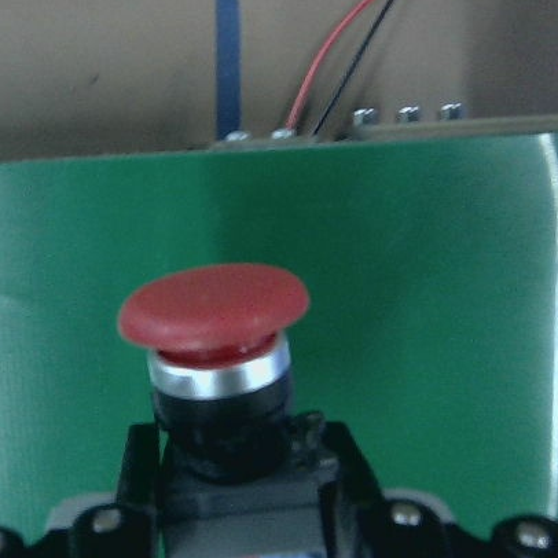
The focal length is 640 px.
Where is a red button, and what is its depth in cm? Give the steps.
Pixel: (206, 318)
Edge pixels: (119, 330), (308, 303)
Apparent span = sqrt((308 - 119)^2 + (330 - 303)^2) = 191 px
Real span: about 4.4 cm
Distance = focal length * real span / apparent span = 640 * 4.4 / 191 = 14.7 cm
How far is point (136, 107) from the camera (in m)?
0.265
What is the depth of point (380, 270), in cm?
20.7
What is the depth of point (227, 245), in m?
0.203
